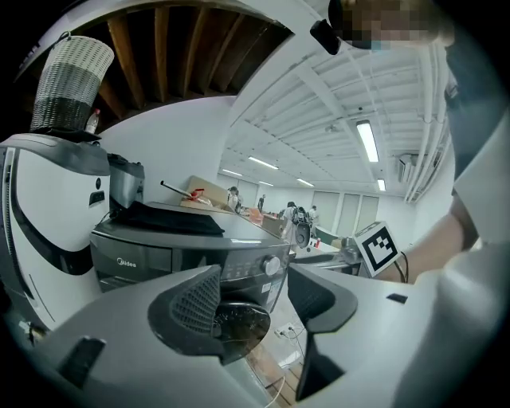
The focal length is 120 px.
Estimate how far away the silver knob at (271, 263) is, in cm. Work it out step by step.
Actual size ≈ 6.1 cm
Endpoints: (264, 271), (278, 257)
Apparent size = √((278 - 264)² + (271 - 257)²) = 20 px
Depth = focal length · actual size / apparent size = 120 · 6.1 / 20 = 36.6 cm
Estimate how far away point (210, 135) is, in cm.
155.7
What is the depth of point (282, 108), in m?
1.715
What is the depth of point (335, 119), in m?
1.393
